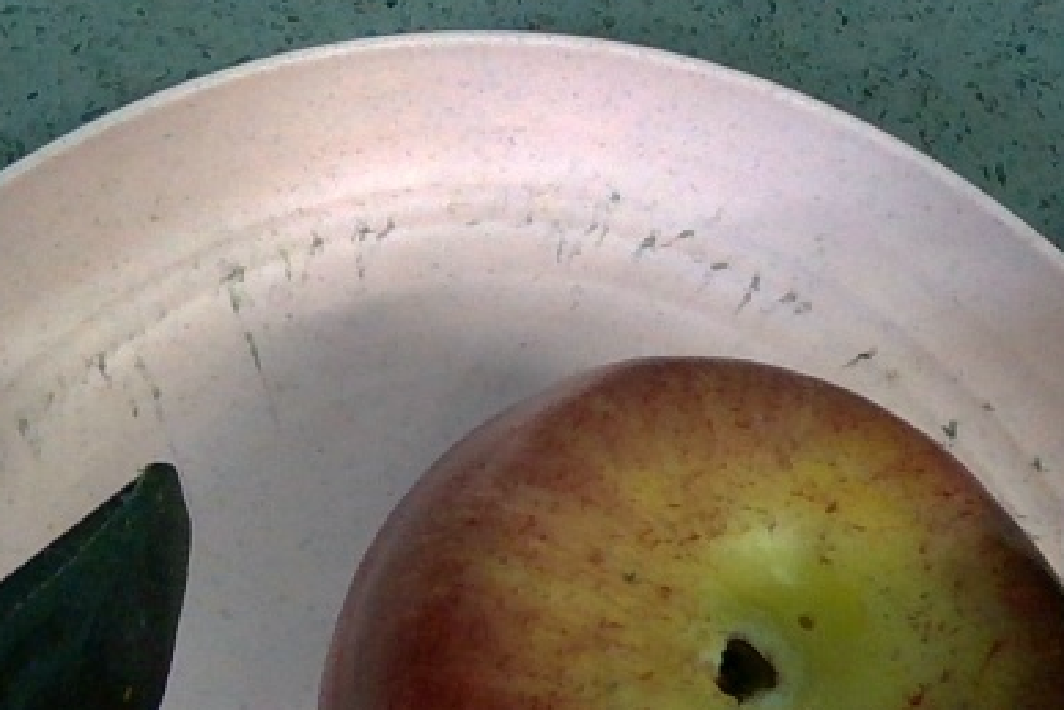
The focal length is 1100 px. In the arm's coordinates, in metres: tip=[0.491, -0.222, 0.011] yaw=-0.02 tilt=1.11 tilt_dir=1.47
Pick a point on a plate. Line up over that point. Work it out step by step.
Plate: pixel (278, 278)
Where the gripper would land: (612, 511)
Offset right in the image ≈ -0.038 m
Offset up in the image ≈ 0.058 m
Image right, in the arm's axes = (cos(yaw), sin(yaw)) = (cos(-0.02), sin(-0.02)) = (1.000, -0.020)
Image up, in the arm's axes = (-sin(yaw), cos(yaw)) = (0.020, 1.000)
Move = offset right · image right + offset up · image up = -0.038 · (1.000, -0.020) + 0.058 · (0.020, 1.000) = (-0.037, 0.059) m
Goal = tip + move = (0.491, -0.222) + (-0.037, 0.059) = (0.454, -0.163) m
Distance to move = √((-0.037)² + 0.059²) = 0.070 m
Lined up to begin with (within 0.02 m)? 0.070 ≥ 0.02, so no
